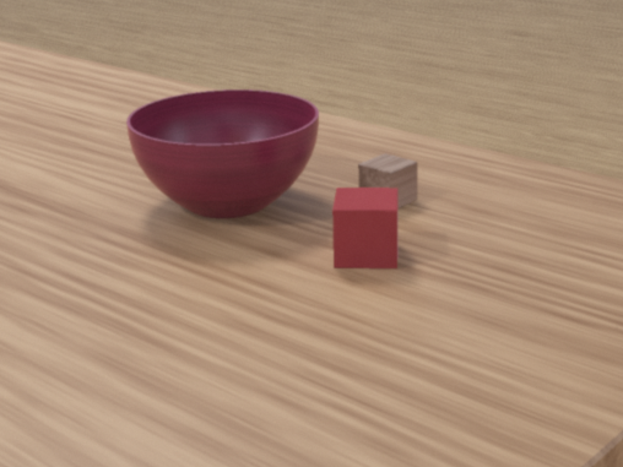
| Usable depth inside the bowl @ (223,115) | 6 cm |
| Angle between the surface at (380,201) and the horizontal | 0° |
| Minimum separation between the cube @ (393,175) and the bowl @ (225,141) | 3 cm |
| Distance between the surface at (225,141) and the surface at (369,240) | 19 cm |
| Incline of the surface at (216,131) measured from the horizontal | 65° |
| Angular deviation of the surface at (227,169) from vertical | 13° |
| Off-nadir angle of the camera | 67° |
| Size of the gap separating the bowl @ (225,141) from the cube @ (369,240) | 4 cm |
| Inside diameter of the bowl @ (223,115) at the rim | 13 cm |
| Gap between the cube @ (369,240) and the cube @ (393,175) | 5 cm |
